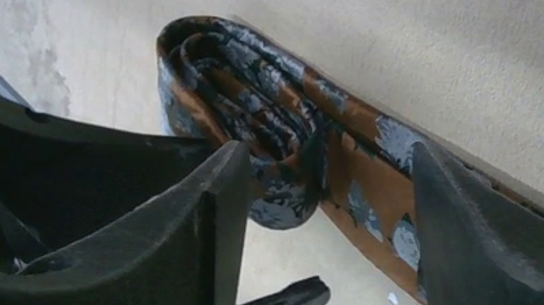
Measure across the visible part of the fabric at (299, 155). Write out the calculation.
True size ≈ 6.2 cm
Edge pixels: (259, 222), (341, 88)
Size in the image = √((341 − 259)² + (222 − 88)²) = 157 px
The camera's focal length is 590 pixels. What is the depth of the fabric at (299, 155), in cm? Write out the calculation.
Depth = focal length × true size ÷ size in the image = 590 × 6.2 ÷ 157 = 23.3 cm
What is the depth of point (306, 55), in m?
0.248
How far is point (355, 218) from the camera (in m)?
0.238
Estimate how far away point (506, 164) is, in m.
0.192
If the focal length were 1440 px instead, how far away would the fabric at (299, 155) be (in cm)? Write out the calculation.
Depth = focal length × true size ÷ size in the image = 1440 × 6.2 ÷ 157 = 56.9 cm
